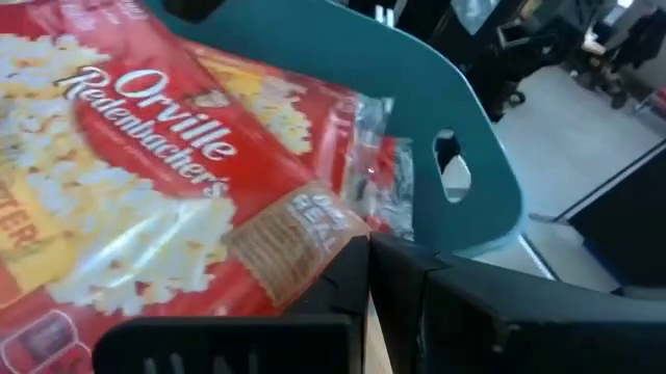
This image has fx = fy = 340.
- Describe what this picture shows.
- A black gripper is at a red Orville Redenbacher's popcorn bag, with more red packaging behind it in a teal basket and a blurry room with a pale floor in the background.
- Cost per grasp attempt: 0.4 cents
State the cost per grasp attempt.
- The cost per grasp attempt is 0.4 cents.
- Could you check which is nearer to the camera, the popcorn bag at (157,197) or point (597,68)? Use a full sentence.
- Depth-wise, of the popcorn bag at (157,197) and point (597,68), the nearer is the popcorn bag at (157,197).
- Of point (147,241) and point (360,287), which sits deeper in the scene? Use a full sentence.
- Between point (147,241) and point (360,287), the greater distance from the camera belongs to point (147,241).
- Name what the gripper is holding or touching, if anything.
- A red popcorn bag, apparently
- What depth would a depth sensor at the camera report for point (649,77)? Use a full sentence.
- Point (649,77) lies at roughly 98.7 inches from the camera.
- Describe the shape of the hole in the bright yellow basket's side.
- The basket is teal rather than yellow, and the hole in its side is a rounded oblong.
